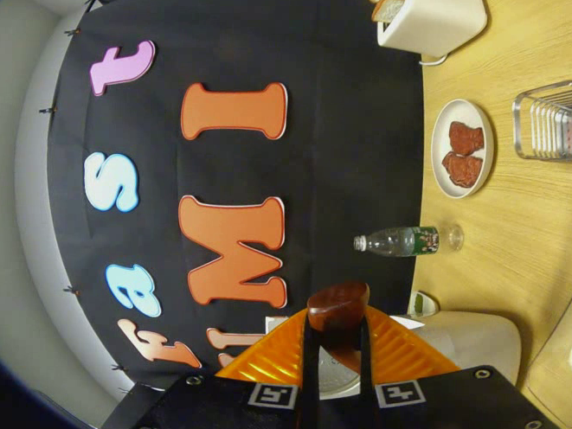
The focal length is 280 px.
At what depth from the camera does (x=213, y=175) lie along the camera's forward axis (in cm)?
69.6

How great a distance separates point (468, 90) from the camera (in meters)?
0.373

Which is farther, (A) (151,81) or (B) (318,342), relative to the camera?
(A) (151,81)

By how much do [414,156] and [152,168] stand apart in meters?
0.710

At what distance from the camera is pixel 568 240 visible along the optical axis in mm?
194

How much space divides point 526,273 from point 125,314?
1159 millimetres

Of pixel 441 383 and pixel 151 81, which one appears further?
pixel 151 81

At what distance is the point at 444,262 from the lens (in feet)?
1.810

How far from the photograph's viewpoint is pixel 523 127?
25.4 cm

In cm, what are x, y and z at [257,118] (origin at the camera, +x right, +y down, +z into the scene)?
(-7.7, -26.7, 64.9)

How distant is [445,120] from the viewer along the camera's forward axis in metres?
0.453

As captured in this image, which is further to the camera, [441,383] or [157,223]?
[157,223]

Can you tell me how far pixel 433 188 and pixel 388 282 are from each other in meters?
0.344

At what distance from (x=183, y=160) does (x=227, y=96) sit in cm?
21.9

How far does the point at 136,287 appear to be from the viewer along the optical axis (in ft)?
2.662

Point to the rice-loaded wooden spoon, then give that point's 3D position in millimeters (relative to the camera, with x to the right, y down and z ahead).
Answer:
[337,310], at (20, 46, 108)

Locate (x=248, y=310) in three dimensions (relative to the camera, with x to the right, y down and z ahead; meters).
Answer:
(-0.123, 0.336, 0.804)

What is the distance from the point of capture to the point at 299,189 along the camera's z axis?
693 millimetres
